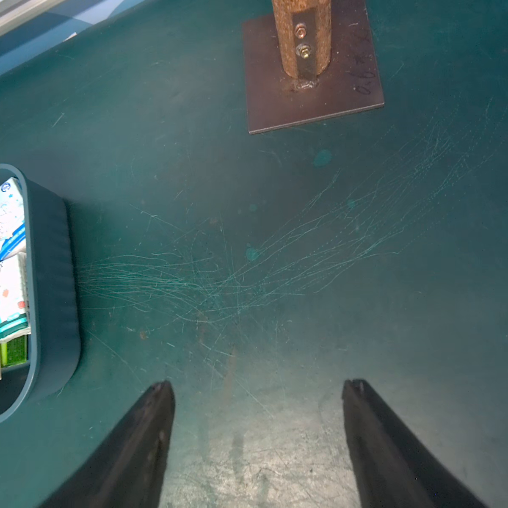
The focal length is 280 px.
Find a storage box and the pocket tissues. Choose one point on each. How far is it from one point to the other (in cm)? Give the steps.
Storage box: at (56, 281), depth ≈ 30.3 cm
Pocket tissues: at (6, 300), depth ≈ 28.5 cm
Gap in the image plane ≈ 4.1 cm
Depth gap = 30.3 − 28.5 = 1.8 cm
Total distance = √(gap in the image plane² + depth gap²) = √(4.1² + 1.8²) = 4.5 cm
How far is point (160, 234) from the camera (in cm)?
32.2
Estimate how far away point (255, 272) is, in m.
0.288
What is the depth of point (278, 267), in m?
0.283
